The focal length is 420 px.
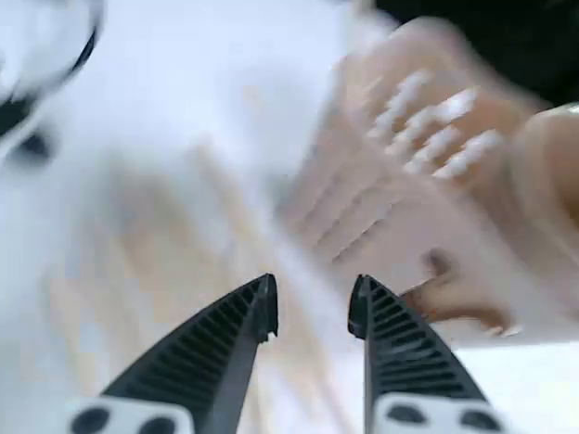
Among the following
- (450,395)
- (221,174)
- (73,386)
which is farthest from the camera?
(221,174)

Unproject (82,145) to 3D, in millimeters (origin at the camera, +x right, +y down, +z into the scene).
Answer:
(-160, -56, 328)

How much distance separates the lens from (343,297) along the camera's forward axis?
0.309 metres

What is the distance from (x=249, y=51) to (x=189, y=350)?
38.3 centimetres

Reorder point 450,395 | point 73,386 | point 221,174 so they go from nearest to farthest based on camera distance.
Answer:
1. point 450,395
2. point 73,386
3. point 221,174

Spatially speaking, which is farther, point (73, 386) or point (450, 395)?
point (73, 386)

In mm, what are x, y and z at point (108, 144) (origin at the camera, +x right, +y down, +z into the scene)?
(-143, -57, 334)

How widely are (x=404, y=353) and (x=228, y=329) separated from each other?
0.043 meters

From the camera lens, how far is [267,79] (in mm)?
409

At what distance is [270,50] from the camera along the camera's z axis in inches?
16.94

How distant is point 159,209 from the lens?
1.033 feet

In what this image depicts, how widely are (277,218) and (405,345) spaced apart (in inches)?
9.49

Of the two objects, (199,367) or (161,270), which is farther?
(161,270)

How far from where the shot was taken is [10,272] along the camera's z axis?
10.65 inches

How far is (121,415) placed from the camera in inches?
2.91

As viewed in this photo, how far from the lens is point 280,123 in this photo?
1.260 ft

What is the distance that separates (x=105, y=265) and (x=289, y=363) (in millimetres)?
140

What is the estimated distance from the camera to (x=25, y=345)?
0.824 feet

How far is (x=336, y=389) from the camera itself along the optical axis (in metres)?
0.282

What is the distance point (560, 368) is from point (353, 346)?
6.77 inches

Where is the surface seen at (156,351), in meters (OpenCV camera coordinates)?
(-0.030, 0.031, 0.095)

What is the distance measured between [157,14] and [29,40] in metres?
0.121

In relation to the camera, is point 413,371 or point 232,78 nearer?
point 413,371
